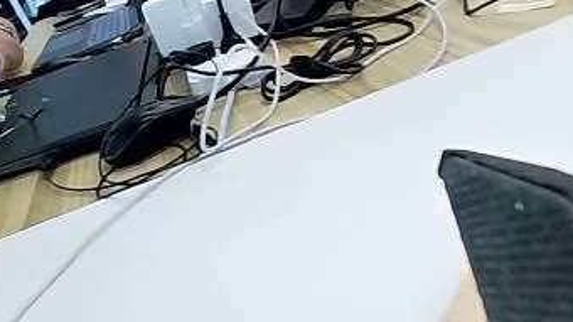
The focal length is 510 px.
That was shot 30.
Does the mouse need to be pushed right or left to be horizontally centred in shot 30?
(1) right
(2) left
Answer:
(1)
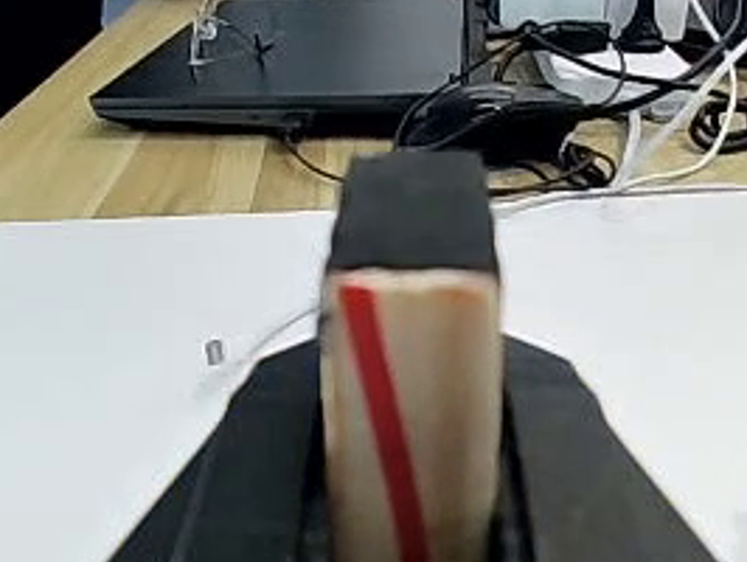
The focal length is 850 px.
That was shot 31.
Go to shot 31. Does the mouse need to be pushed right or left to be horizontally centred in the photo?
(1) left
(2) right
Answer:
(1)
